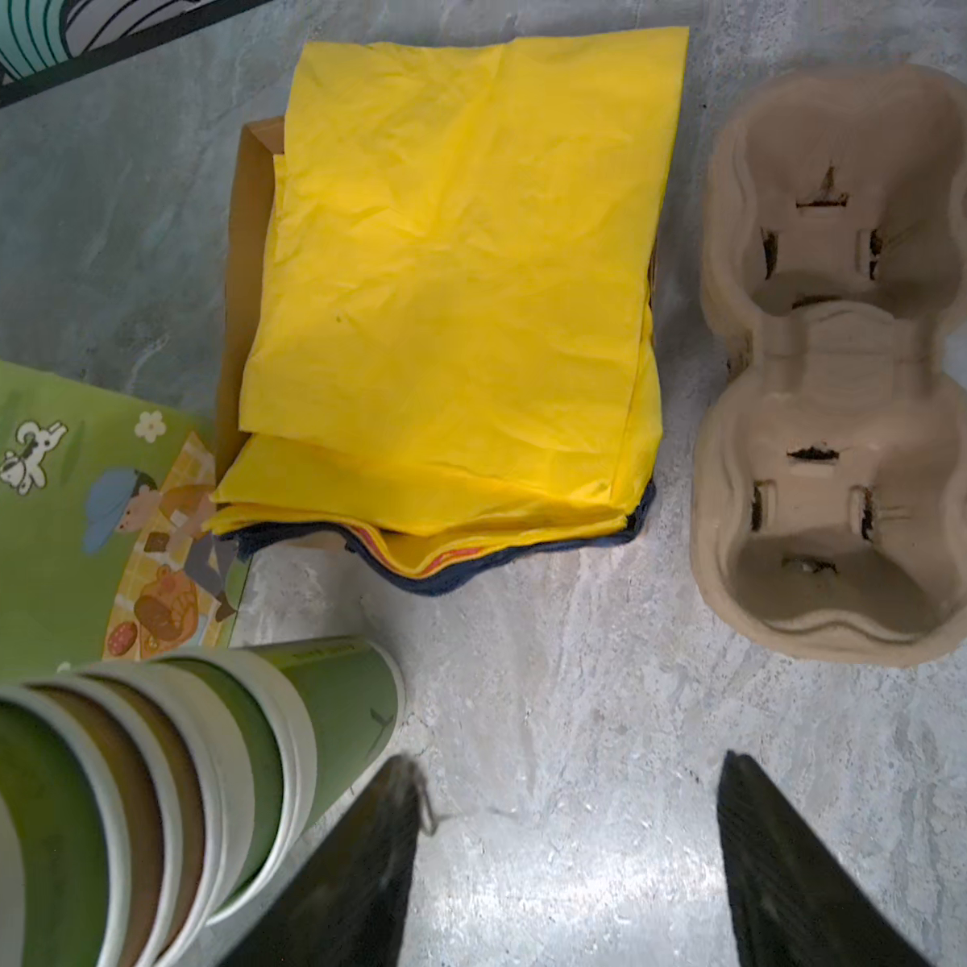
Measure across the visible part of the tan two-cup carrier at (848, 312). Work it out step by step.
Physical size ≈ 21.1 cm
Edge pixels: (843, 661), (853, 66)
Size in the image = sqrt((853 - 843)^2 + (661 - 66)^2) = 595 px
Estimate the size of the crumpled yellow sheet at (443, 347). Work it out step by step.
Physical size ≈ 24.2 cm
Edge pixels: (428, 579), (464, 48)
Size in the image = sqrt((464 - 428)^2 + (579 - 48)^2) = 532 px
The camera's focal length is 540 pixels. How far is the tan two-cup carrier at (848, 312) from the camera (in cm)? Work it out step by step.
Distance = focal length * physical size / size in the image = 540 * 21.1 / 595 = 19.1 cm
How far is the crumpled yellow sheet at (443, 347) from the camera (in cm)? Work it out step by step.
Distance = focal length * physical size / size in the image = 540 * 24.2 / 532 = 24.6 cm
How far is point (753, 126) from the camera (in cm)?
21.8
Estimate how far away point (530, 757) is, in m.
0.284
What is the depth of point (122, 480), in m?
0.240
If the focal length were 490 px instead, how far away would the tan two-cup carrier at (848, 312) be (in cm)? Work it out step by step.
Distance = focal length * physical size / size in the image = 490 * 21.1 / 595 = 17.4 cm
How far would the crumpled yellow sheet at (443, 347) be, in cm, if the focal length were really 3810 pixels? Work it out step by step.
Distance = focal length * physical size / size in the image = 3810 * 24.2 / 532 = 173.3 cm
